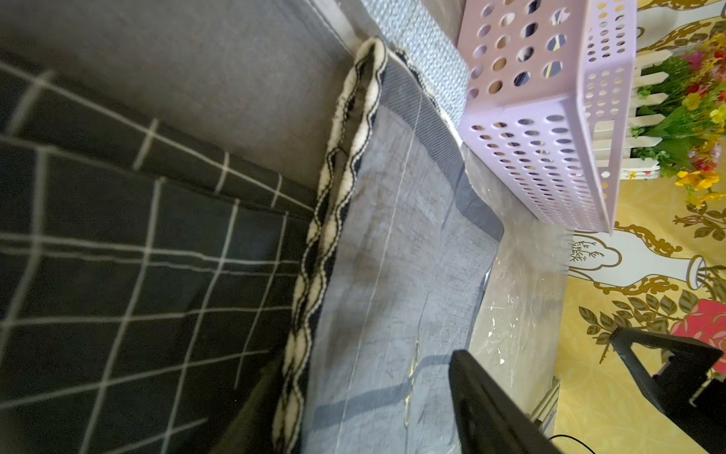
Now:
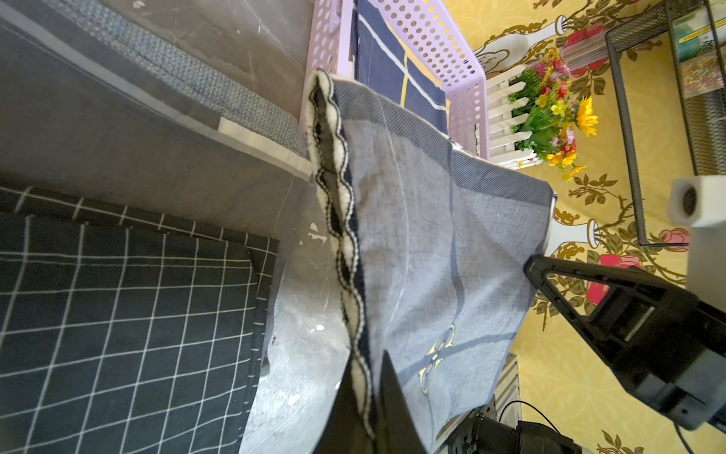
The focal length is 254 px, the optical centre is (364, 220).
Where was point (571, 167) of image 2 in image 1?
[705, 191]
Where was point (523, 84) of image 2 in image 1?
[664, 76]
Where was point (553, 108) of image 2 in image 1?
[712, 113]
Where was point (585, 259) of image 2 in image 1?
[677, 298]
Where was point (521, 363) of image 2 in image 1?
[564, 388]
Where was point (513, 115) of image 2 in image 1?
[638, 113]
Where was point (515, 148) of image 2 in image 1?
[631, 155]
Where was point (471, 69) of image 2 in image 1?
[621, 47]
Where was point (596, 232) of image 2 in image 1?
[700, 271]
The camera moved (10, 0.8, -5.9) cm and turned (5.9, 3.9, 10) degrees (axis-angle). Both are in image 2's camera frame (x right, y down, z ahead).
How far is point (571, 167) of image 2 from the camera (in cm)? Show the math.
Same point in image 1: (705, 191)
Lens distortion: small
Corrected for the turn = (705, 191) rotated by (-5.9, -3.9, -10) degrees = (649, 167)
Disparity in x = 649 - 571 = 78 px
Pixels from centre = 649 - 364 = 285 px
Depth = (focal length × move right - pixels from centre × move ahead) / disparity = (254 × 10 - 285 × (-5.9)) / 78 = (2540 - (-1681.5)) / 78 = 4221.5 / 78 = 54.1 cm
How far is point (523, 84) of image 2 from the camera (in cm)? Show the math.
Same point in image 1: (664, 76)
Lens distortion: small, but non-square pixels can throw off triangulation
Estimated depth ≈ 57.0 cm
